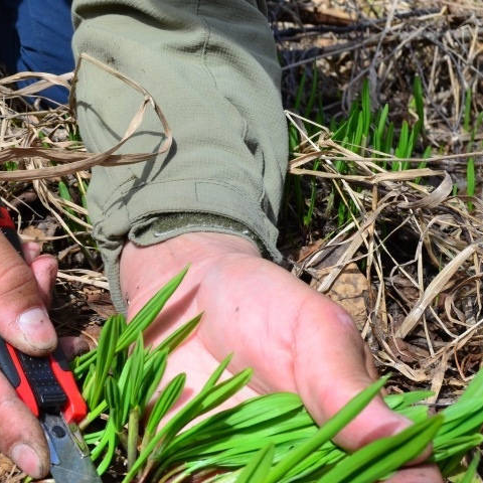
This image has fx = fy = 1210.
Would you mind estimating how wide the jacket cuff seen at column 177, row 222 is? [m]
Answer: 0.080 m
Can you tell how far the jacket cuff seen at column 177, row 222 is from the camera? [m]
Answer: 0.570 m
